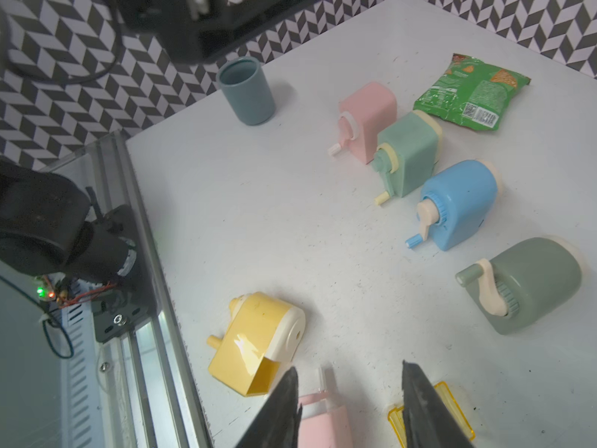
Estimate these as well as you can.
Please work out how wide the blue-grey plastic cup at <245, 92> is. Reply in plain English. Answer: It's about 7.3 cm across.
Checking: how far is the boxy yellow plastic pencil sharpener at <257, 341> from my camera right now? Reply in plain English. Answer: Roughly 24.2 cm.
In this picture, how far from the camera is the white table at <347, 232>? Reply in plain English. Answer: The white table at <347, 232> sits about 33.1 cm away.
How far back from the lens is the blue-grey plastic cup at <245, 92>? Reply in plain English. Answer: Somewhere near 41.2 cm.
